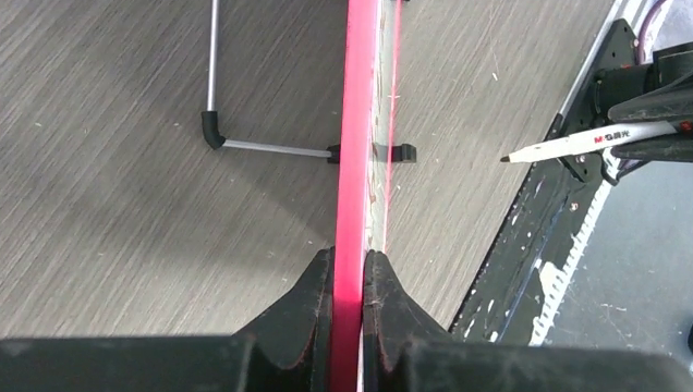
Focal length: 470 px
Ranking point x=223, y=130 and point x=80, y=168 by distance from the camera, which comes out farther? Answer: point x=223, y=130
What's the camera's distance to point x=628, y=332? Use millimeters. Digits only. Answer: 598
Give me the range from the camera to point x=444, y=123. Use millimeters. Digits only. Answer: 434
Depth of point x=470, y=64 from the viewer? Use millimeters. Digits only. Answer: 447
